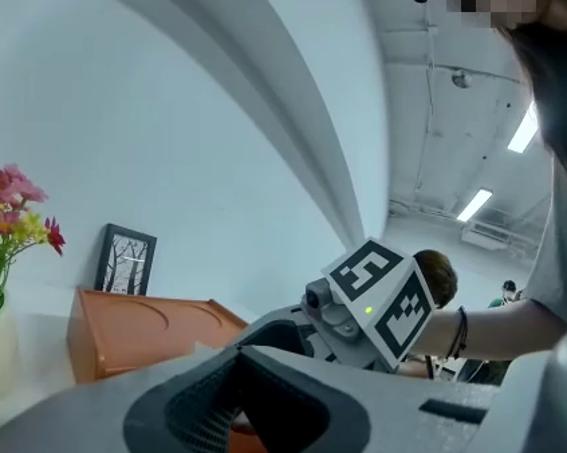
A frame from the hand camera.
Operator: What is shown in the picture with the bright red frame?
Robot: The frame is dark, and it shows bare trees.
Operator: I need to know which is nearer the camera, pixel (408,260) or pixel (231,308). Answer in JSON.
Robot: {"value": "pixel (408,260)"}
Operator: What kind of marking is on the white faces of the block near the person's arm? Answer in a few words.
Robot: Black-and-white square marker patterns
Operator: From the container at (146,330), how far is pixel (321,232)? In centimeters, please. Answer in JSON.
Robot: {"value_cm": 124.0}
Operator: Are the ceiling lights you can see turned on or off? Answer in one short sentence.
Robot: The ceiling lights are turned on.
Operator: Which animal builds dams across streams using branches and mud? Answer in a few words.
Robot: The beaver
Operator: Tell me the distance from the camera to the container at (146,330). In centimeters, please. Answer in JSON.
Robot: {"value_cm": 17.4}
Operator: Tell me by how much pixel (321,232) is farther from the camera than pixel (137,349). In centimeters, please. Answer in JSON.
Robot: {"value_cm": 121.1}
